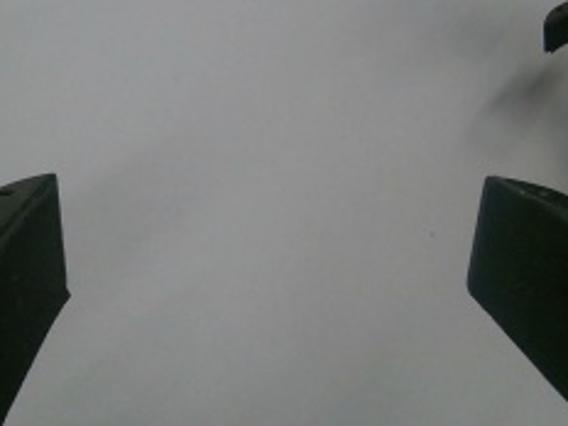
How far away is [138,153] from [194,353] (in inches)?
3.30

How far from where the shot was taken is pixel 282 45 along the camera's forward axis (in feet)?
0.913

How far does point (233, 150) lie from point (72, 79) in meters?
0.076

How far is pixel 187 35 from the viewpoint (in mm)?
253

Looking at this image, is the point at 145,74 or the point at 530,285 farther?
the point at 145,74

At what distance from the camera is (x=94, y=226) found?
19.2 centimetres

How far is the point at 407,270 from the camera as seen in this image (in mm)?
248

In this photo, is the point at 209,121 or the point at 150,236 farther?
the point at 209,121

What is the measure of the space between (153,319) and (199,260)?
30 millimetres

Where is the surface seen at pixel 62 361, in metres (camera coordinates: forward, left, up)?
(0.168, 0.073, -0.049)

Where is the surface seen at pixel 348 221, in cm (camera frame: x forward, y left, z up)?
(24.6, -2.8, -0.4)

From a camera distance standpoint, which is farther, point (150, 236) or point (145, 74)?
point (145, 74)

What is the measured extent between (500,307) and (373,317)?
0.431 ft

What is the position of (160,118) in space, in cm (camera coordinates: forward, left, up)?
(22.5, 5.4, 4.1)

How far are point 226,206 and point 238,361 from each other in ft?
0.205

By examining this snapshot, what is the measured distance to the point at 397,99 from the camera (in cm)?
29.9

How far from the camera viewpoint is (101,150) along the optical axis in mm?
206

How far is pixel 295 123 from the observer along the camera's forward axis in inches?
10.15

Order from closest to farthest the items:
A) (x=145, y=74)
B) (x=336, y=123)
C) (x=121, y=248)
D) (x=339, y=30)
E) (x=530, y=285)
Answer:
(x=530, y=285) < (x=121, y=248) < (x=145, y=74) < (x=336, y=123) < (x=339, y=30)

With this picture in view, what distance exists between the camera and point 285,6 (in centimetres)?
29.3

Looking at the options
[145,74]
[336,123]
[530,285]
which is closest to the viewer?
[530,285]

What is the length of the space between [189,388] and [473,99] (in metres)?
0.240

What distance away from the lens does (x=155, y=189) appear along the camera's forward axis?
0.687ft
